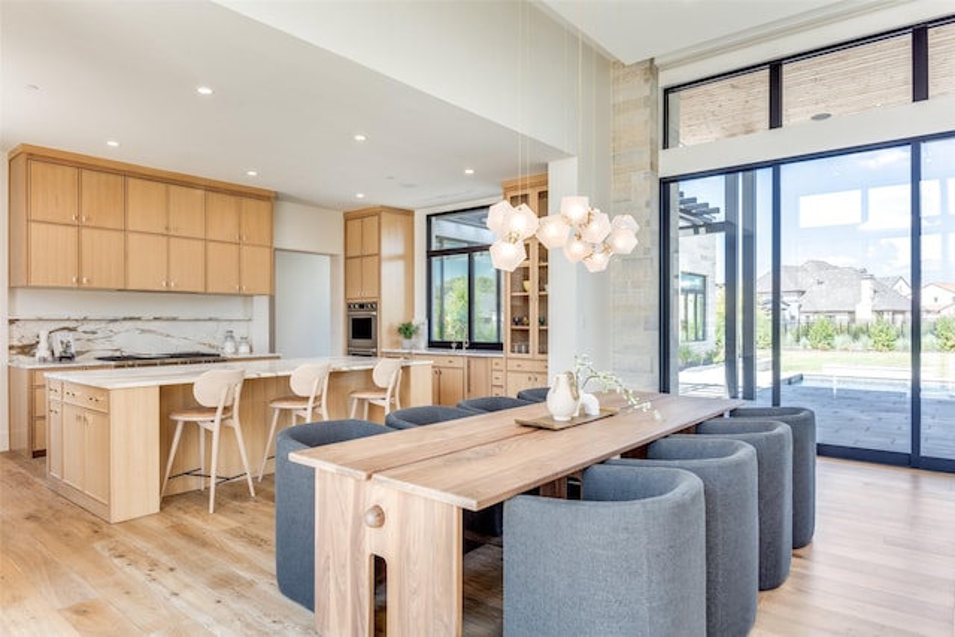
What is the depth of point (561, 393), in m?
2.914
